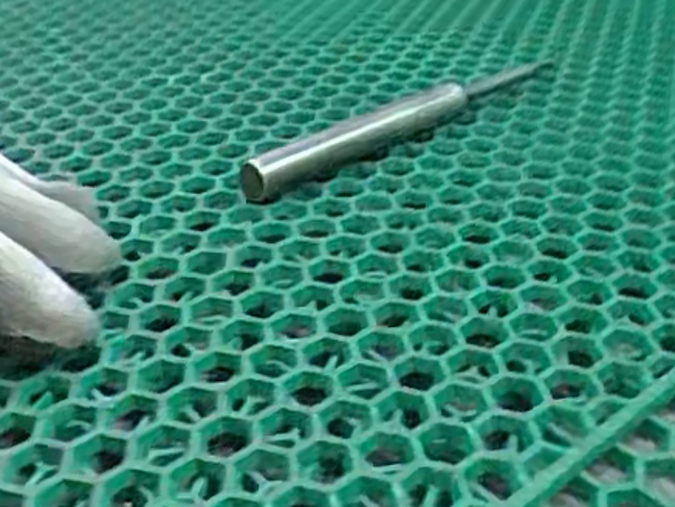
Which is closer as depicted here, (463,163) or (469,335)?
(469,335)

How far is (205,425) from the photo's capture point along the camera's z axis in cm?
17.6

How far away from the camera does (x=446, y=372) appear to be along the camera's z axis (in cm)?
19.0

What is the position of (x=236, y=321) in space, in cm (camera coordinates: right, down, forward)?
(-2.3, 1.6, 20.5)

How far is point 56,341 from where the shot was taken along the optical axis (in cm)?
18.8

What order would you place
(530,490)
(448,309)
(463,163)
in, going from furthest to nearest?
1. (463,163)
2. (448,309)
3. (530,490)

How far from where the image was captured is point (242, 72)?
1.096 ft

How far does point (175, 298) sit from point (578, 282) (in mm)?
98

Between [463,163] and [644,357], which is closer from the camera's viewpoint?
[644,357]

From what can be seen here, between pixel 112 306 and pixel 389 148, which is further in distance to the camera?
pixel 389 148

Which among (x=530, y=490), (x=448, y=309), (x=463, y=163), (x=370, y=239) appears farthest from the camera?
(x=463, y=163)

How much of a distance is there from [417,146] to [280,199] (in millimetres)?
55

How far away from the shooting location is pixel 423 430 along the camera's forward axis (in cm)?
17.5

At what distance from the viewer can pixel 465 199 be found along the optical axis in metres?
0.253

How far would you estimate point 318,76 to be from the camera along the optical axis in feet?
1.076

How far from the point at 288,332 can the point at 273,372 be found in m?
0.013

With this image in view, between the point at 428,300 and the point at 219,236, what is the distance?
0.062 m

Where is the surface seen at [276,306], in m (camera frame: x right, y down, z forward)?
(-0.014, 0.012, 0.209)

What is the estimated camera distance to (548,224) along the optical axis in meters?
0.242

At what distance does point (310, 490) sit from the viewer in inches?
6.41

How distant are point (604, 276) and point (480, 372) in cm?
5.0

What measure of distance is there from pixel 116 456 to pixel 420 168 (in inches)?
5.30

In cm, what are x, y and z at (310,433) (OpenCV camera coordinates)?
(-0.5, 3.5, 17.4)
